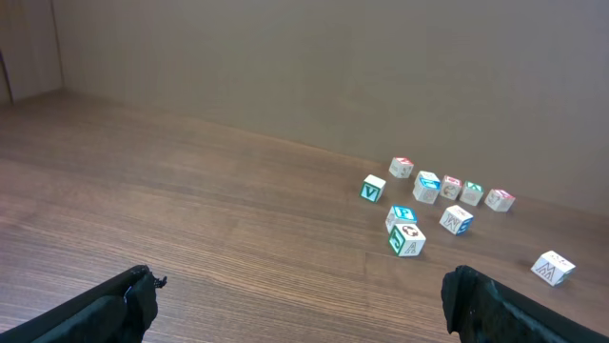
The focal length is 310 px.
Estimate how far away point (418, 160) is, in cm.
62.5
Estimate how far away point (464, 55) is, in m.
0.52
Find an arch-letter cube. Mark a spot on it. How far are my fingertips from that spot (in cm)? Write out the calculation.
Where the fingertips would meet: at (301, 281), depth ≈ 9.5 cm
Arch-letter cube: at (406, 238), depth ≈ 37.7 cm
Ahead = object depth − fingertip depth = 37.7 − 9.5 = 28.2 cm
Right of the fingertips ≈ 12.6 cm
Down from the fingertips ≈ 4.7 cm
Straight-line distance = √(ahead² + right² + down²) = √(28.2² + 12.6² + 4.7²) = 31.2 cm
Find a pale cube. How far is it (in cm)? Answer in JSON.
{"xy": [500, 200], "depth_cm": 54.8}
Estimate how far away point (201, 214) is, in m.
0.38
